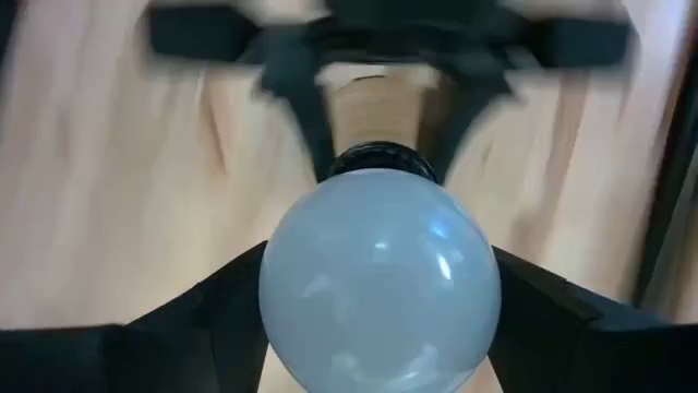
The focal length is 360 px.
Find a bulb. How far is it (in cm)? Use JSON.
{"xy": [382, 296], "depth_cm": 7.9}
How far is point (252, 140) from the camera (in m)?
0.389
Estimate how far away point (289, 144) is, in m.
0.391
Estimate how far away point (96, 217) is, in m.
0.381
